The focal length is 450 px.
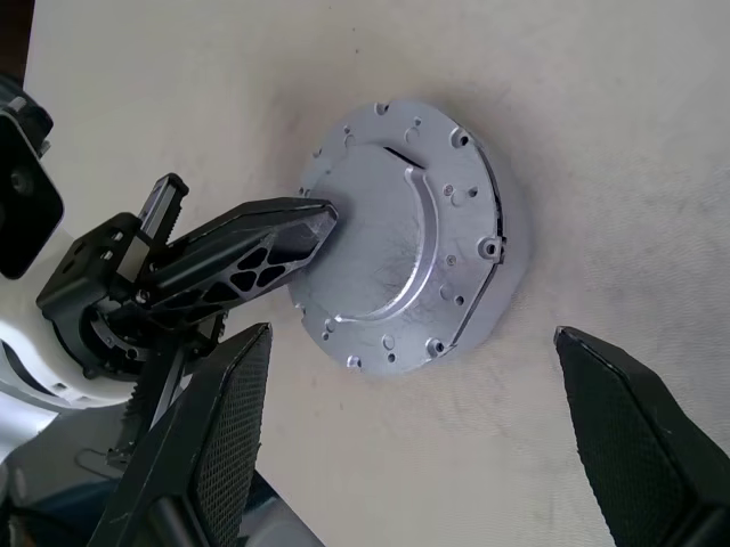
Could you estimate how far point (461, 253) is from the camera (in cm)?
13.1

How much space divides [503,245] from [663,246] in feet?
0.160

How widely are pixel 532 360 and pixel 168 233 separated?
143mm

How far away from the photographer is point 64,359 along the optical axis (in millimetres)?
151

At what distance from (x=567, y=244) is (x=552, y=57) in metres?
0.064

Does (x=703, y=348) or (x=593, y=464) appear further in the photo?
(x=703, y=348)

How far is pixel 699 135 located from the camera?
127 millimetres

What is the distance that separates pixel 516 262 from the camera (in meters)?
0.144

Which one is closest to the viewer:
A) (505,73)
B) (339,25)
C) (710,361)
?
(710,361)

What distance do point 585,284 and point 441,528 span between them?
0.106 m

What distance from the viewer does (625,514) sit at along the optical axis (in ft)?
0.238

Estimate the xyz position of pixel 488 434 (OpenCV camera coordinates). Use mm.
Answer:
(47, 59, 161)

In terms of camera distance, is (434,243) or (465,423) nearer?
(434,243)

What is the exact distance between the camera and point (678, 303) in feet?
0.423

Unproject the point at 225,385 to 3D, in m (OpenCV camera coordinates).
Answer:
(-0.022, 0.019, 0.075)

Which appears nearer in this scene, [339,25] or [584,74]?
[584,74]

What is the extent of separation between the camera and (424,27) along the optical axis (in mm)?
181

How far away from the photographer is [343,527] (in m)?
0.199

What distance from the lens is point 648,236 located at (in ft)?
0.439

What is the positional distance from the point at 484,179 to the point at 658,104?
0.059 meters

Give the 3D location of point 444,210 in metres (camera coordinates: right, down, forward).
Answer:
(0.026, -0.018, 0.135)

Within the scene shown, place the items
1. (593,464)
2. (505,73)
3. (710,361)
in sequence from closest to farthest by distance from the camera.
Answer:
1. (593,464)
2. (710,361)
3. (505,73)

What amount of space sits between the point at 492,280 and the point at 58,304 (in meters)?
0.136
